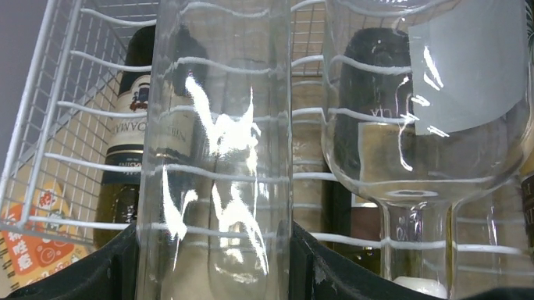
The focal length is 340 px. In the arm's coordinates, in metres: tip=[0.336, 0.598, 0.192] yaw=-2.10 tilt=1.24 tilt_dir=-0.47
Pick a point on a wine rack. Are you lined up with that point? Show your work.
Wine rack: at (47, 112)
Where the gripper would land if lowered vertically: (214, 227)
Offset right in the image ≈ -0.122 m
Offset up in the image ≈ 0.093 m
Image right, in the arm's axes = (cos(yaw), sin(yaw)) = (cos(-2.10), sin(-2.10)) = (-0.505, -0.863)
Image up, in the arm's axes = (-sin(yaw), cos(yaw)) = (0.863, -0.505)
Move = offset right × image right + offset up × image up = -0.122 × (-0.505, -0.863) + 0.093 × (0.863, -0.505) = (0.142, 0.058) m
New position = tip + move = (0.336, 0.598) + (0.142, 0.058) = (0.478, 0.656) m
Length of the move = √(0.142² + 0.058²) = 0.153 m
Lined up (within 0.02 m)? 0.153 ≥ 0.02, so no
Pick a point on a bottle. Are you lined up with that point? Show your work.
Bottle: at (120, 183)
Where the gripper would land if lowered vertically: (214, 227)
Offset right in the image ≈ -0.088 m
Offset up in the image ≈ 0.059 m
Image right, in the arm's axes = (cos(yaw), sin(yaw)) = (cos(-2.10), sin(-2.10)) = (-0.505, -0.863)
Image up, in the arm's axes = (-sin(yaw), cos(yaw)) = (0.863, -0.505)
Move = offset right × image right + offset up × image up = -0.088 × (-0.505, -0.863) + 0.059 × (0.863, -0.505) = (0.095, 0.046) m
New position = tip + move = (0.336, 0.598) + (0.095, 0.046) = (0.431, 0.644) m
Length of the move = √(0.095² + 0.046²) = 0.106 m
Lined up (within 0.02 m)? 0.106 ≥ 0.02, so no
